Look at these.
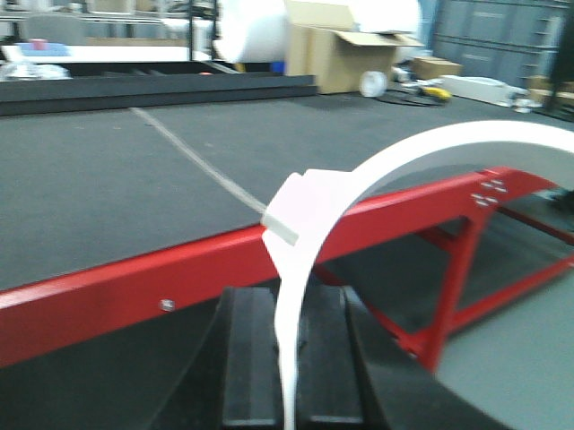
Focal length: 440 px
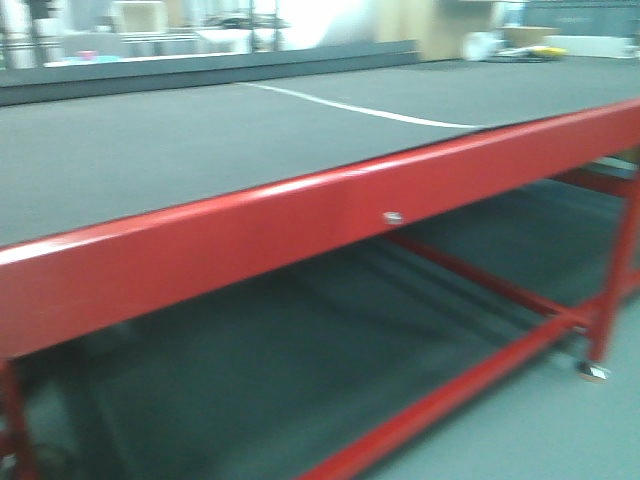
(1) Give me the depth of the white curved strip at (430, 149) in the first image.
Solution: 5.3 in
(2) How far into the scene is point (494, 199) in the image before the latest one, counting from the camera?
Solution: 45.7 in
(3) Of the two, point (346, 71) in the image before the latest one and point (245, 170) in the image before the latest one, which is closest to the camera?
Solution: point (245, 170) in the image before the latest one
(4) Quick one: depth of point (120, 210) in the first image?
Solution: 31.7 in
